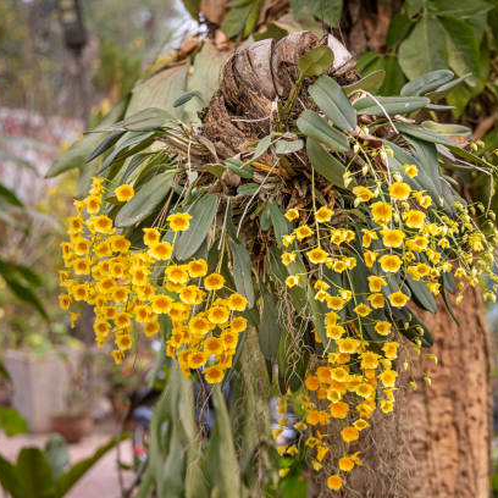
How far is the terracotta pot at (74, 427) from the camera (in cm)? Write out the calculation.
Edge pixels: (50, 428), (93, 428)
Actual size ≈ 38.9 cm
Apparent size = 93 − 50 = 43 px
Focal length ≈ 660 px
Depth = focal length × actual size / apparent size = 660 × 38.9 / 43 = 597.1 cm
